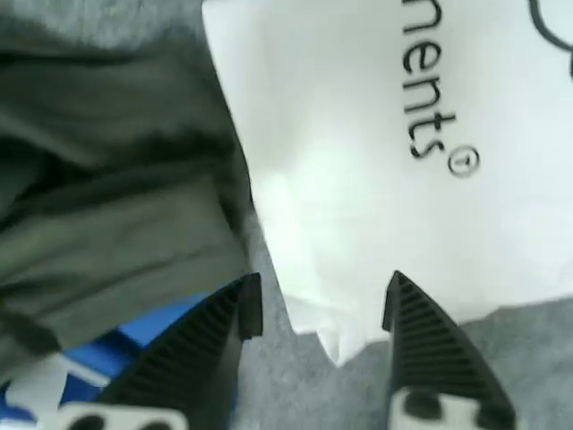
depth reading for the spot at x=391, y=270: 17.4 centimetres
direct distance the spot at x=298, y=67–the spot at x=391, y=270: 9.2 centimetres
nearer to lens (the spot at x=406, y=322 / the spot at x=227, y=16): The spot at x=406, y=322
